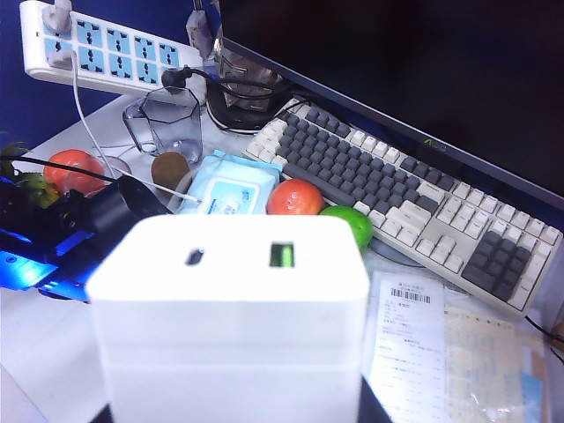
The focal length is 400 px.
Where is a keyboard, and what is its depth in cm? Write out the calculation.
Location: (472, 238)
Opposite edges: (260, 131), (543, 277)
Size in pixels = √((543 − 260)² + (277 − 131)²) = 318 px
True size ≈ 43.9 cm
Depth = focal length × true size ÷ size in pixels = 400 × 43.9 ÷ 318 = 55.2 cm
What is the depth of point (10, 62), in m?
0.56
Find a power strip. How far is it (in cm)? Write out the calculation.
Location: (122, 59)
Opposite edges: (95, 89), (114, 23)
Size in pixels = √((114 − 95)² + (89 − 23)²) = 69 px
True size ≈ 10.6 cm
Depth = focal length × true size ÷ size in pixels = 400 × 10.6 ÷ 69 = 61.4 cm
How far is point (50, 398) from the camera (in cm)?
44.5
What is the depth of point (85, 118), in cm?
70.5
